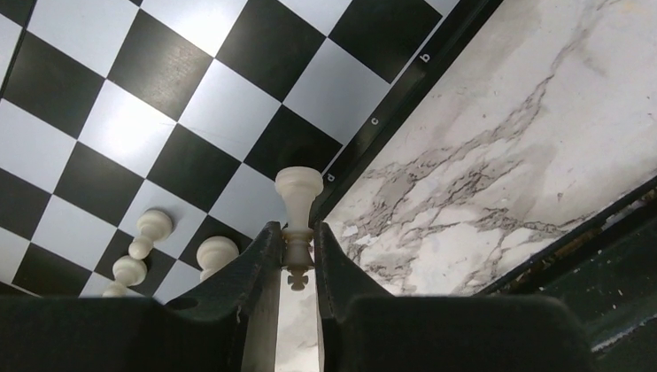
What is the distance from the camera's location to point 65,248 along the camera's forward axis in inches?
7.14

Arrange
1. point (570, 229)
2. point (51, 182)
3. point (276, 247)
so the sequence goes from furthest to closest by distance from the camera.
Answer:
1. point (570, 229)
2. point (51, 182)
3. point (276, 247)

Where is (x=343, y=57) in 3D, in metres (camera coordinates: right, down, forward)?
(0.006, -0.050, 0.149)

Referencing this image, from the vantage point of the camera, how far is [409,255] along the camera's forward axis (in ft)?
0.696

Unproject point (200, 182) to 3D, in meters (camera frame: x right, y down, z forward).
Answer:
(-0.057, -0.002, 0.169)

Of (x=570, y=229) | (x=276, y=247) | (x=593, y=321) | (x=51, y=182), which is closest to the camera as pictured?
(x=276, y=247)

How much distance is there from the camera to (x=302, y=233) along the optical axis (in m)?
0.144

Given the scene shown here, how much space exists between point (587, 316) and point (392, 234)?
14.0 cm

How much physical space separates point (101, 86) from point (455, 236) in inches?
7.18

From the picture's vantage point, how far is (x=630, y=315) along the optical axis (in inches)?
9.31

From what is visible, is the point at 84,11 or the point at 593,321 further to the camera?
the point at 593,321

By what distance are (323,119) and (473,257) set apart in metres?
0.120

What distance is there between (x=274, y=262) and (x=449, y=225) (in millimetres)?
126

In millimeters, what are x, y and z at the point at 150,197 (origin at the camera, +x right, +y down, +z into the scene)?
(-81, 5, 171)

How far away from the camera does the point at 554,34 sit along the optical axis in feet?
0.541

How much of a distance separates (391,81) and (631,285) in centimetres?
19.7

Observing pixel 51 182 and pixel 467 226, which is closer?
pixel 51 182

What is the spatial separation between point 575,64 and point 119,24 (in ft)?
0.623

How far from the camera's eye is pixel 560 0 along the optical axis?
0.159 meters

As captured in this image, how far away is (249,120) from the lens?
0.519 ft

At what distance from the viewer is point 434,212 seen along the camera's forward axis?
20.1 cm

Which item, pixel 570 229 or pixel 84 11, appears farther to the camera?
pixel 570 229

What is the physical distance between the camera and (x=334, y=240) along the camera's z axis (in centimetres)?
12.1
